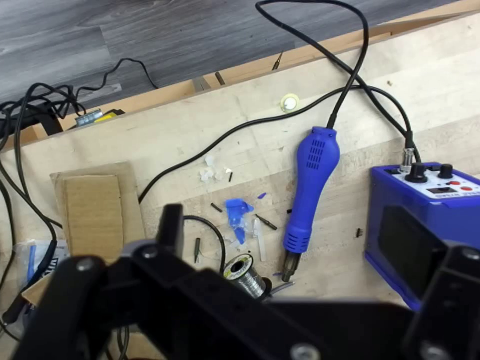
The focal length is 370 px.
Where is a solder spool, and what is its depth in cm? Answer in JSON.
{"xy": [239, 273], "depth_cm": 52.4}
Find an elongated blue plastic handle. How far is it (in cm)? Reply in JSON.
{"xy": [317, 153], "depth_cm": 48.2}
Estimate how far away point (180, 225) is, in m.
0.138
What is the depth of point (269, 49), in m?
1.370
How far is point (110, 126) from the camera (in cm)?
49.0
